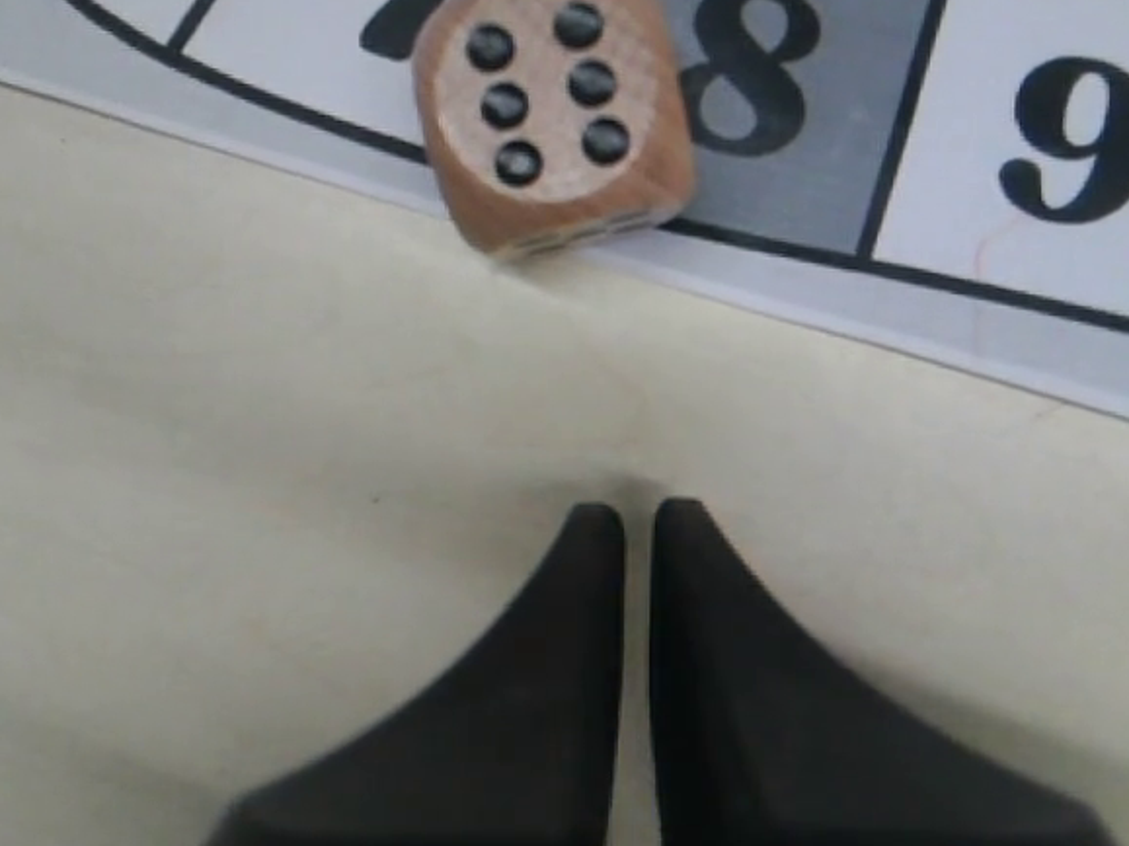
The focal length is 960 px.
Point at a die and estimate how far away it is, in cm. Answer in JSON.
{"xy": [552, 106], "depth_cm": 10.7}
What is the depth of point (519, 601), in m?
0.090
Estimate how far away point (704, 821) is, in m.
0.068
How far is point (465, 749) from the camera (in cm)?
6.4
